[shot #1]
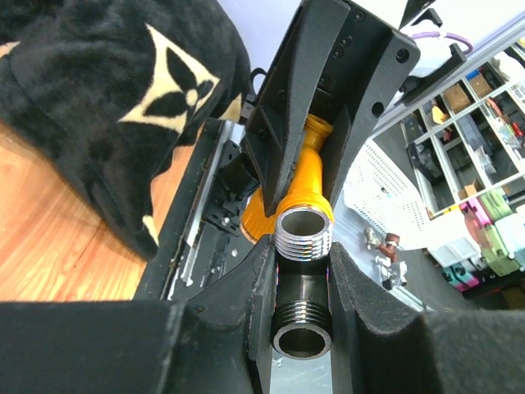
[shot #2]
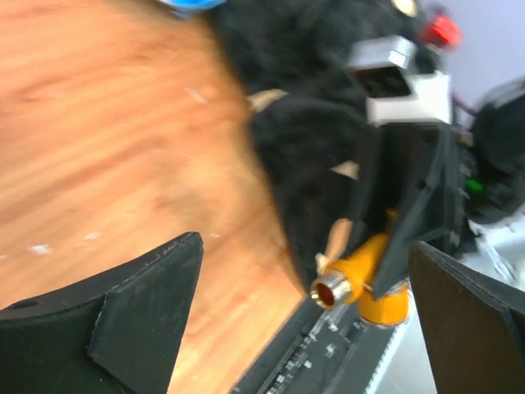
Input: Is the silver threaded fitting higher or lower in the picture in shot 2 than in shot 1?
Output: Lower
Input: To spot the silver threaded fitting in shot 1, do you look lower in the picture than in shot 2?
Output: No
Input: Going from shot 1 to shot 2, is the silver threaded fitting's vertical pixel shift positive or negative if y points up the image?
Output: Negative
